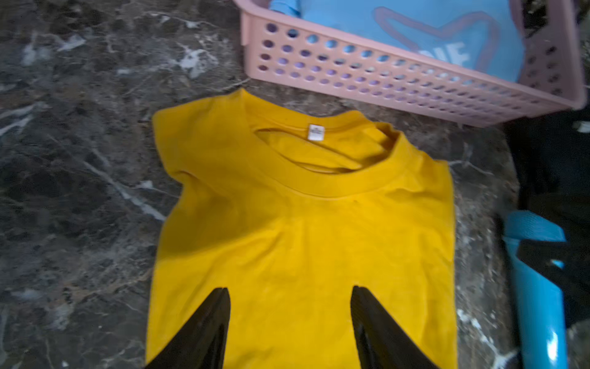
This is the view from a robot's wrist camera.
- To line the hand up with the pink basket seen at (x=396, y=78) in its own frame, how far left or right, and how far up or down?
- 9.6 cm to the right / 8.0 cm up
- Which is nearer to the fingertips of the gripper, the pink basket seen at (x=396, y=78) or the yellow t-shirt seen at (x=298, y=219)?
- Nearer: the yellow t-shirt
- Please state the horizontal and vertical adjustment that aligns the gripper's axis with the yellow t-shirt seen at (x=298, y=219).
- 0.7 cm to the right / 2.6 cm down
